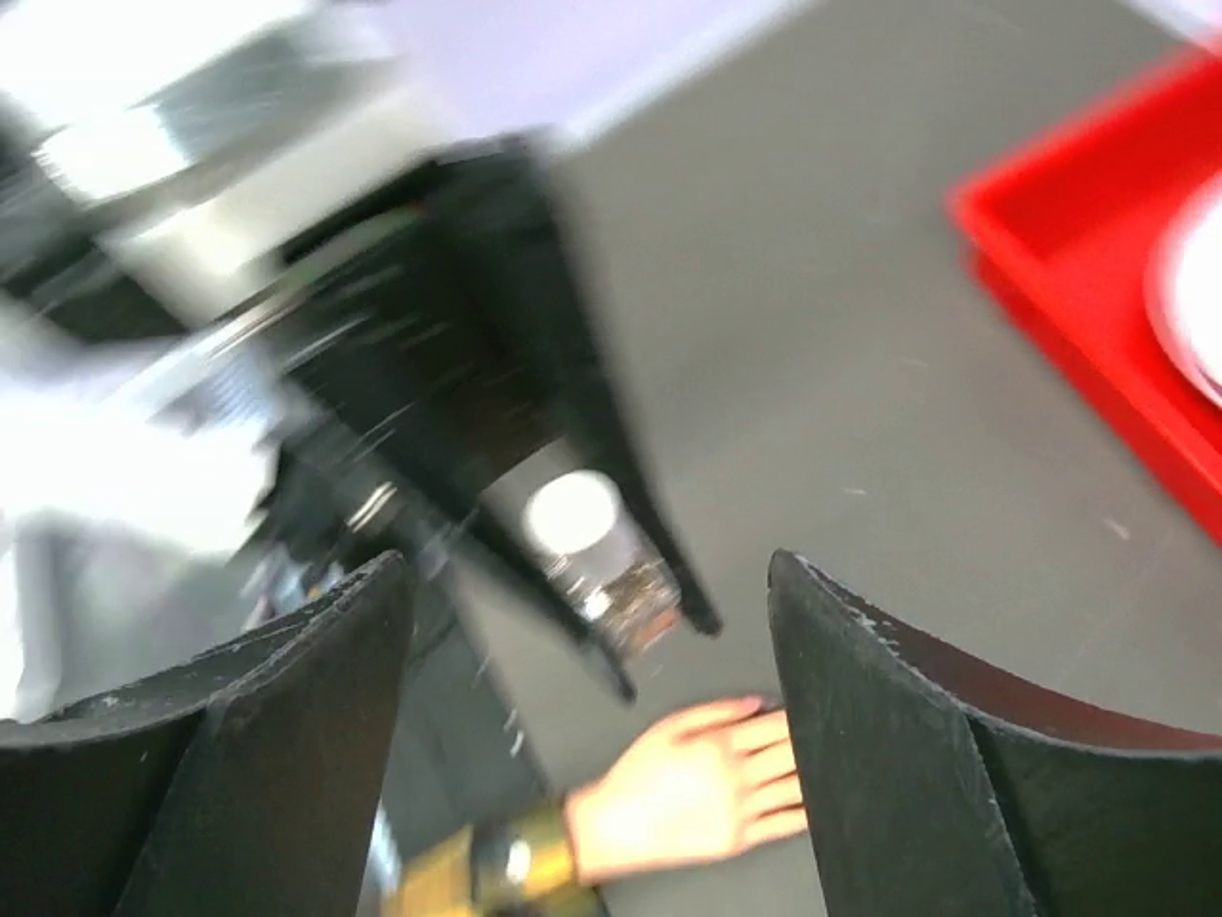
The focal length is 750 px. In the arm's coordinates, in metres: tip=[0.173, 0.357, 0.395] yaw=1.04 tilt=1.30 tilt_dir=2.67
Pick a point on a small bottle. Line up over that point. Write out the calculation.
Small bottle: at (600, 558)
Going straight down, the gripper lands at: (595, 569)
Error right in the image ≈ 0.001 m
Error up in the image ≈ 0.003 m
Image right, in the arm's axes = (cos(yaw), sin(yaw)) = (cos(1.04), sin(1.04)) = (0.506, 0.862)
Image up, in the arm's axes = (-sin(yaw), cos(yaw)) = (-0.862, 0.506)
Move = error right × image right + error up × image up = 0.001 × (0.506, 0.862) + 0.003 × (-0.862, 0.506) = (-0.002, 0.002) m
Target = tip + move = (0.173, 0.357) + (-0.002, 0.002) = (0.171, 0.359) m
Length of the move = √((-0.002)² + 0.002²) = 0.003 m
Lined up already (within 0.02 m)? 0.003 < 0.02, so yes
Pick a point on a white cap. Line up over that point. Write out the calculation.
White cap: at (569, 514)
Going straight down, the gripper lands at: (595, 569)
Error right in the image ≈ -0.003 m
Error up in the image ≈ 0.009 m
Image right, in the arm's axes = (cos(yaw), sin(yaw)) = (cos(1.04), sin(1.04)) = (0.506, 0.862)
Image up, in the arm's axes = (-sin(yaw), cos(yaw)) = (-0.862, 0.506)
Move = error right × image right + error up × image up = -0.003 × (0.506, 0.862) + 0.009 × (-0.862, 0.506) = (-0.009, 0.002) m
Target = tip + move = (0.173, 0.357) + (-0.009, 0.002) = (0.164, 0.359) m
Length of the move = √((-0.009)² + 0.002²) = 0.009 m
Lined up already (within 0.02 m)? 0.009 < 0.02, so yes
